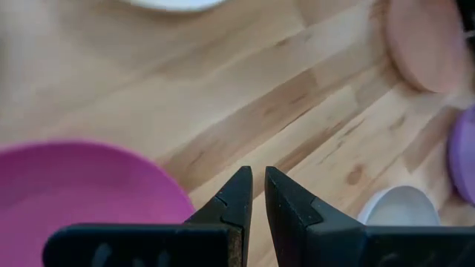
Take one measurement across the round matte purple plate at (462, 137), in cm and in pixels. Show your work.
Physical size ≈ 13.9 cm
Edge pixels: (461, 114), (461, 196)
Apparent size = 196 - 114 = 82 px
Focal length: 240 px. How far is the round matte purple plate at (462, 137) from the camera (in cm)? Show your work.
Depth = focal length × physical size / apparent size = 240 × 13.9 / 82 = 40.7 cm
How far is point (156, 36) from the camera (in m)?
0.215
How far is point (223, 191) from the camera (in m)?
0.078
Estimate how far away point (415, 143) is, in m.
0.378
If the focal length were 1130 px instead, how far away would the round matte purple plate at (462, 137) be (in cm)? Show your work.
Depth = focal length × physical size / apparent size = 1130 × 13.9 / 82 = 191.5 cm
